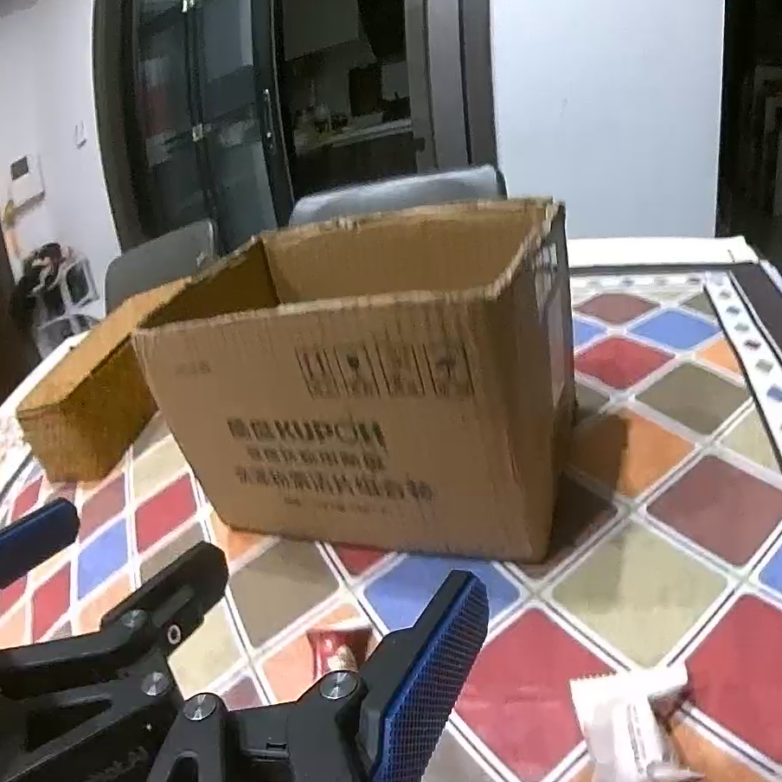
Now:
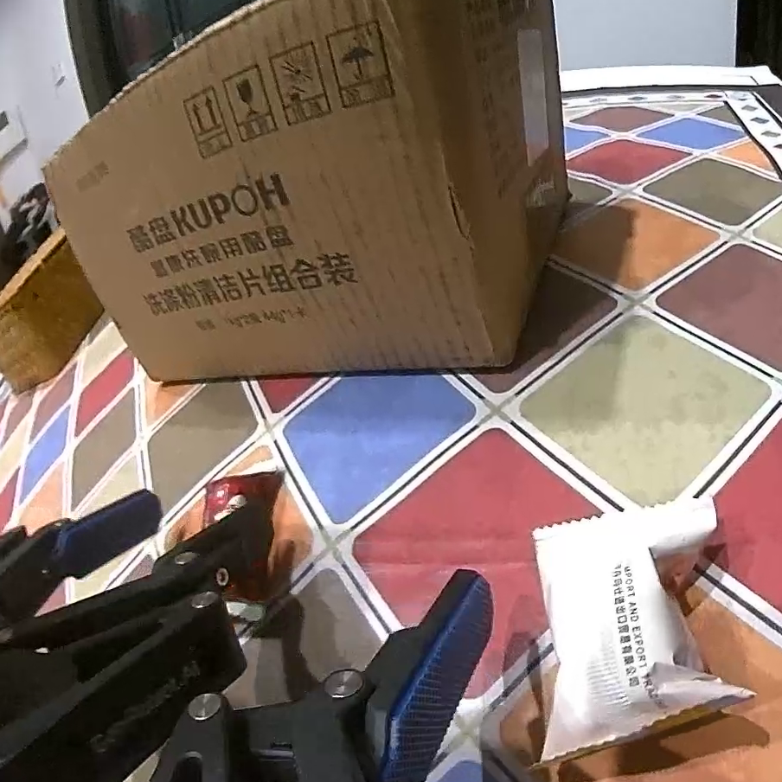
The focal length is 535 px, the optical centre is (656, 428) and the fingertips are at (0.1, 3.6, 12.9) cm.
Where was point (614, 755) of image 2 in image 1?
out of view
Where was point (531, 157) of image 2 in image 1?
[554, 399]
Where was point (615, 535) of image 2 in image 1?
[624, 685]
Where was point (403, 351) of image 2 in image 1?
[463, 546]
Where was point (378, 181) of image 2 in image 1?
[458, 446]
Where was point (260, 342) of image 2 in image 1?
[342, 523]
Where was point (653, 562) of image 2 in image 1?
[649, 703]
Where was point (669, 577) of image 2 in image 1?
[658, 711]
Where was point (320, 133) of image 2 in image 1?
[415, 407]
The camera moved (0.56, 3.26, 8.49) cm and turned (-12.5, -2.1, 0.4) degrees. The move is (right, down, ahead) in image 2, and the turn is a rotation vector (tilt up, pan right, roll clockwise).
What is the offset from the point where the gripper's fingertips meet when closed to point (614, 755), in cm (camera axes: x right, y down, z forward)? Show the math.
In image 1: out of view, so can't triangulate
Depth by eye ≈ 11.1 cm
Right of the camera ≈ -1.0 cm
Down from the camera ≈ 7.9 cm
From the fingertips = (right, down, depth) - fingertips = (-1.0, 7.9, 11.1) - (0.1, 3.6, 12.9) = (-1.1, 4.3, -1.8) cm
Would closing now pinch that exact spot? no
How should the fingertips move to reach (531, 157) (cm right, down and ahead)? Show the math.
In image 1: (554, 399)
Lens distortion: too large to triangulate
Depth by eye ≈ 19.4 cm
Right of the camera ≈ -5.1 cm
Down from the camera ≈ -11.1 cm
From the fingertips = (right, down, depth) - fingertips = (-5.1, -11.1, 19.4) - (0.1, 3.6, 12.9) = (-5.2, -14.7, 6.5) cm
Would closing now pinch that exact spot? no
